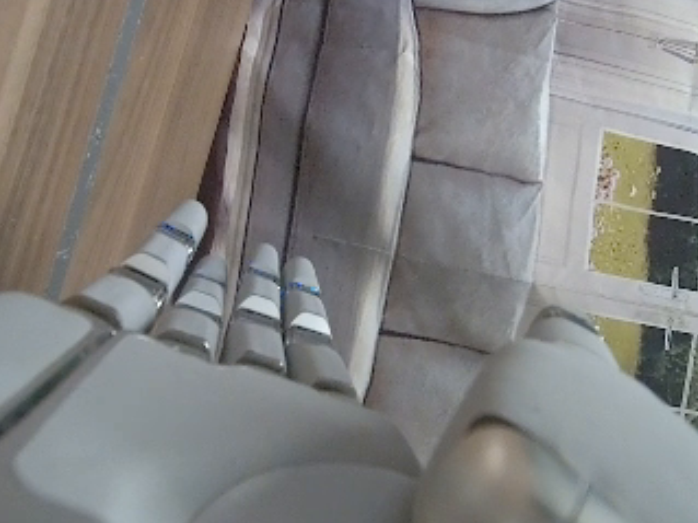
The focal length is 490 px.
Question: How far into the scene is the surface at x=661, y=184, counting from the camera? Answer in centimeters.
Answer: 54.0 centimeters

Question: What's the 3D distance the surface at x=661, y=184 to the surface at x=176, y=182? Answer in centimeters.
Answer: 51.3 centimeters

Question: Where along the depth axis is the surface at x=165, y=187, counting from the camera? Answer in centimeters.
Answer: 40.5 centimeters

